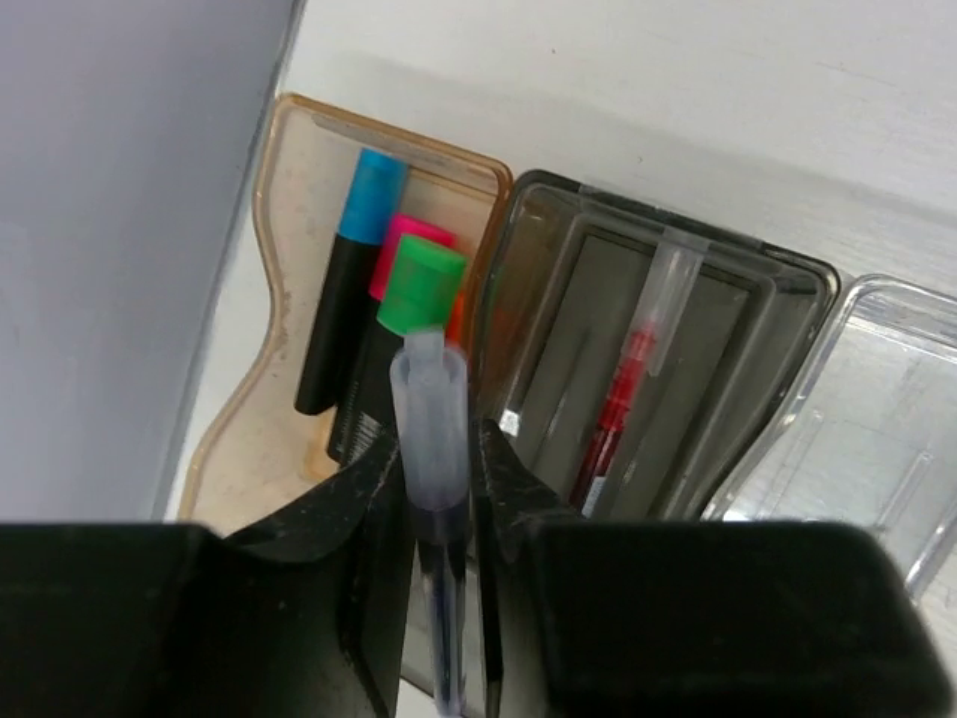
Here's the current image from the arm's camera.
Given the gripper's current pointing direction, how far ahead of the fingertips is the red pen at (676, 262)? 2.6 inches
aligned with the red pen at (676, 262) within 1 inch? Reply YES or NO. NO
